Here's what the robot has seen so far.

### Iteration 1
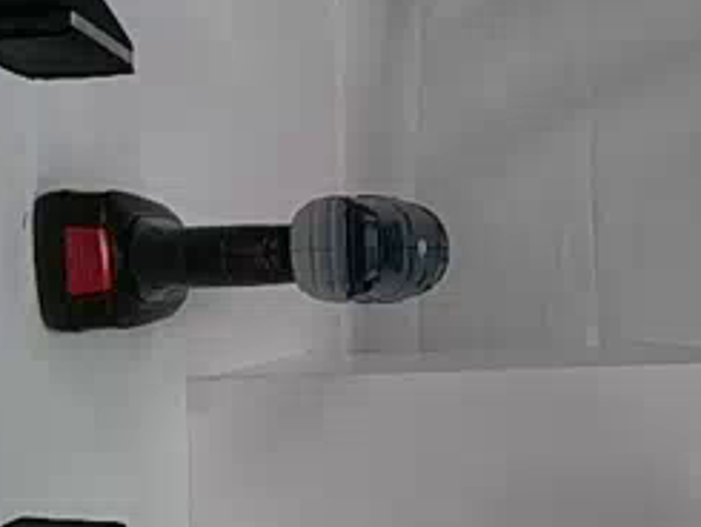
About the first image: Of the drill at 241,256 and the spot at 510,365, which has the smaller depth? the drill at 241,256
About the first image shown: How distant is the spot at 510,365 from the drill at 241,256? 22.5cm

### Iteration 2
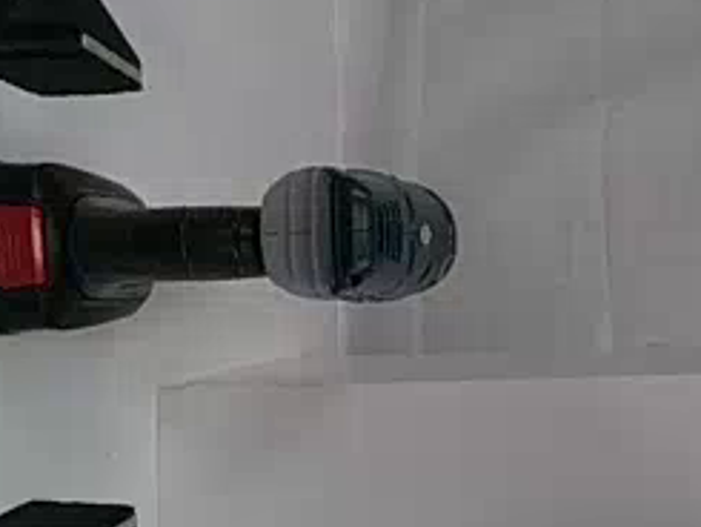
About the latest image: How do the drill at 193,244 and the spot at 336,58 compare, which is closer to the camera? the drill at 193,244
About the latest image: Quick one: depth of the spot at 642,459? 32.1cm
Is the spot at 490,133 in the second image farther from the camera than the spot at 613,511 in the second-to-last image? yes
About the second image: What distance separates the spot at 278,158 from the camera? 65.0cm
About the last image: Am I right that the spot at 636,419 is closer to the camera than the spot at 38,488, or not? no
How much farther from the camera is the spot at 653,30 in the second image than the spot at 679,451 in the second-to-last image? 55.5cm
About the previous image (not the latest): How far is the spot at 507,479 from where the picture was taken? 37.9cm
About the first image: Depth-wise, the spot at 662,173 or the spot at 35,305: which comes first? the spot at 35,305
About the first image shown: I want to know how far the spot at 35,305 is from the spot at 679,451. 36.5cm
